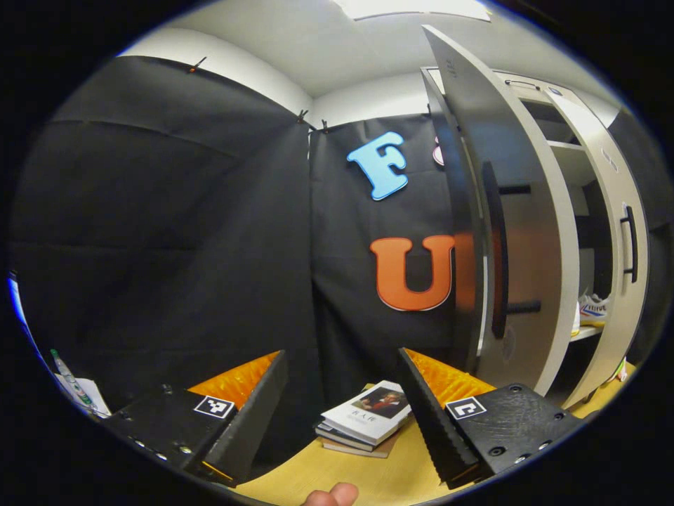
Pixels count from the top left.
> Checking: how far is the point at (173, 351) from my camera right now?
About 45.9 centimeters.
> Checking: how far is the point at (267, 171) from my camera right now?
About 81.8 centimeters.
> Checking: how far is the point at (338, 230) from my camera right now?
About 92.8 centimeters.
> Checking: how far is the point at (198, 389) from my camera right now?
About 7.8 centimeters.
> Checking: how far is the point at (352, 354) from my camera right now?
About 85.9 centimeters.
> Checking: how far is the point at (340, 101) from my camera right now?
About 169.2 centimeters.
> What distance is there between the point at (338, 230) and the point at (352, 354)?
About 59.8 centimeters.
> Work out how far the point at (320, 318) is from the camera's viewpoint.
About 90.6 centimeters.
